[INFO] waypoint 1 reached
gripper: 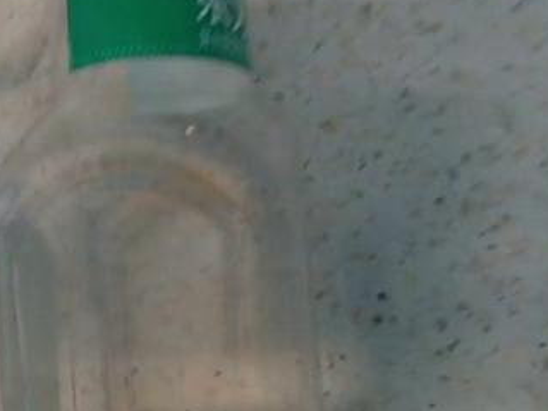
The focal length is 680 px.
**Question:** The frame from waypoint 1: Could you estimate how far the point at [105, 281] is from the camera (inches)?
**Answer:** approx. 6.4 inches

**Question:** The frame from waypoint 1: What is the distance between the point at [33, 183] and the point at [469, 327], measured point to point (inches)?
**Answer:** approx. 4.3 inches

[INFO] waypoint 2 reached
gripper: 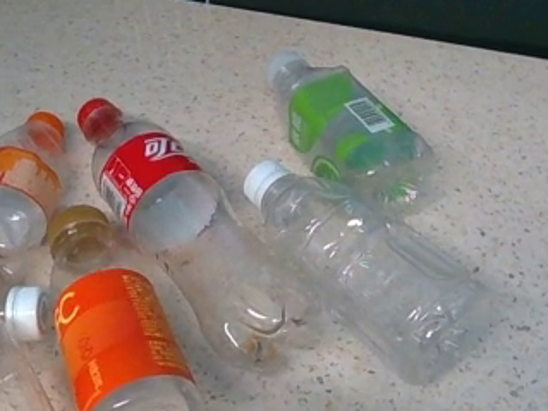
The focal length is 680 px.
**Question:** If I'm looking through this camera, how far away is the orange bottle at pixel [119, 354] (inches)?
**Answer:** approx. 12.1 inches

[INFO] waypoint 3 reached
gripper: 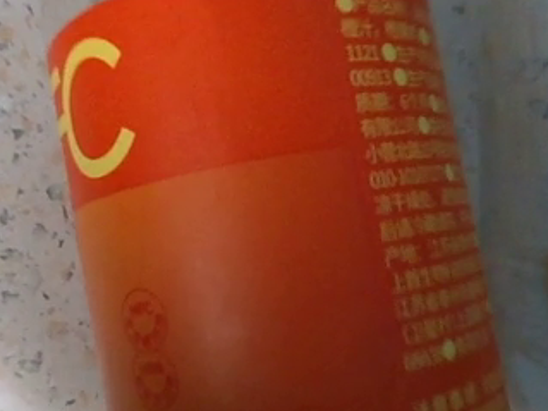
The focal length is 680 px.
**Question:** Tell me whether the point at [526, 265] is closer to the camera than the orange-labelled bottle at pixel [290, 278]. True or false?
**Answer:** false

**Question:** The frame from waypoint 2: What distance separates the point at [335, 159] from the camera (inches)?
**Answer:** approx. 16.9 inches

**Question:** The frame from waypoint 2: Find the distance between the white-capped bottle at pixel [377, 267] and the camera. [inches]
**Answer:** approx. 13.6 inches

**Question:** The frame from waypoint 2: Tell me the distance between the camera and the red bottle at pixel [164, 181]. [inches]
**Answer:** approx. 15.5 inches

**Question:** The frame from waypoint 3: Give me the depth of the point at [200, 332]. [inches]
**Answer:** approx. 3.0 inches

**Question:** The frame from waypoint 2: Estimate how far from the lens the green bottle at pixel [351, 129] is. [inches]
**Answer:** approx. 16.9 inches

